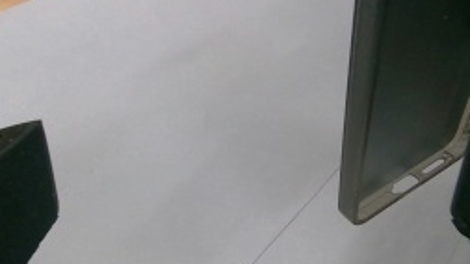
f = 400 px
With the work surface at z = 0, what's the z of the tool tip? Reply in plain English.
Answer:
The tool tip's height over the work surface is 5.5 inches.
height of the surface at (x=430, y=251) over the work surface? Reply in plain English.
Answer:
Measured up from the work surface, the surface at (x=430, y=251) is at 0.0 inches.
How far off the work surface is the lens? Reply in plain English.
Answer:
The lens's height over the work surface is 8.8 inches.
